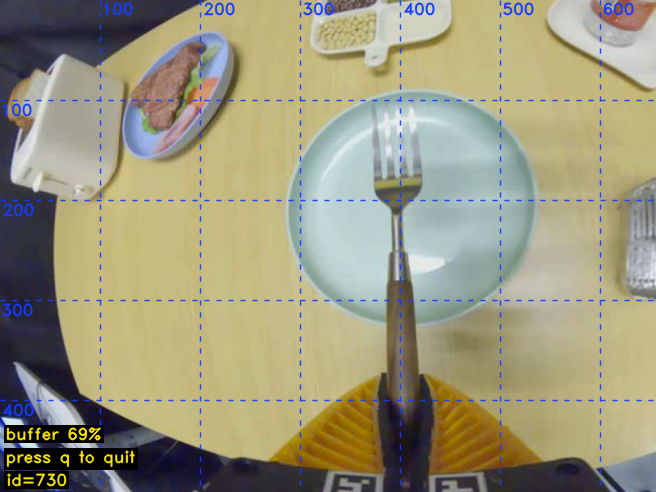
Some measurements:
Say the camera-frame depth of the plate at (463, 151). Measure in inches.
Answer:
10.4 inches
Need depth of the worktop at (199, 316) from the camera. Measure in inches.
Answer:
14.2 inches
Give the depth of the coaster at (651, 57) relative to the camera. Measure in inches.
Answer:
7.5 inches
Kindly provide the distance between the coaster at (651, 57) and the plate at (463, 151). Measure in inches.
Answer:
9.9 inches
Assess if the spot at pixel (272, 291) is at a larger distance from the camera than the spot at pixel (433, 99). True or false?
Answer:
true
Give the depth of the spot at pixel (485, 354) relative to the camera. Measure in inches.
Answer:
9.6 inches
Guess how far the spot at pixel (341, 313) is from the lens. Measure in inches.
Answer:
11.7 inches
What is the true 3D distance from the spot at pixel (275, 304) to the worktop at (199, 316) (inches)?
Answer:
4.0 inches
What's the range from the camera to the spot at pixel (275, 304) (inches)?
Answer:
12.7 inches
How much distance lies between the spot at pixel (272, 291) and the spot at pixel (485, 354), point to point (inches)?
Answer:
7.7 inches
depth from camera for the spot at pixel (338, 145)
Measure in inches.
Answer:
11.9 inches
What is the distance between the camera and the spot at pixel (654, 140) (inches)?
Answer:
7.8 inches
